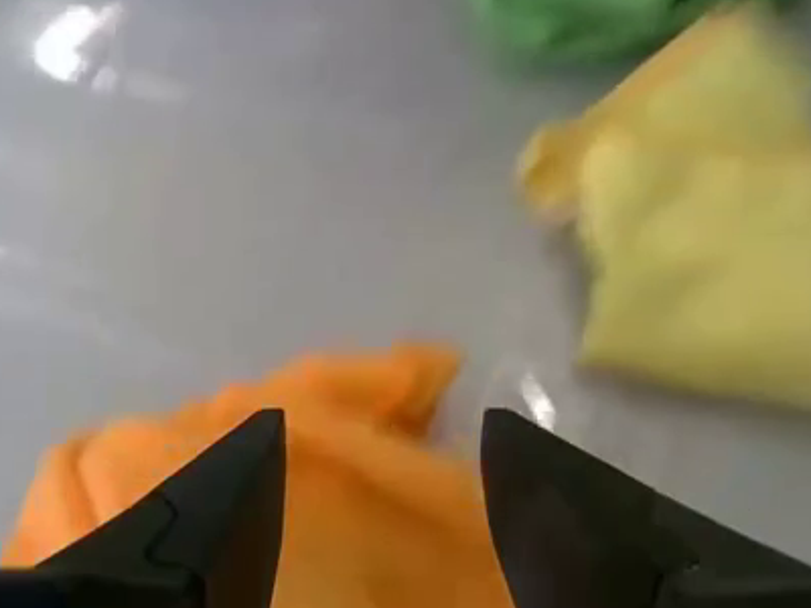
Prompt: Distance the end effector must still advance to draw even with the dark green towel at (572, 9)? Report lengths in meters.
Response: 0.231m

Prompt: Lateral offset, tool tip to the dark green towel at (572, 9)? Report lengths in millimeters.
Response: 99mm to the right

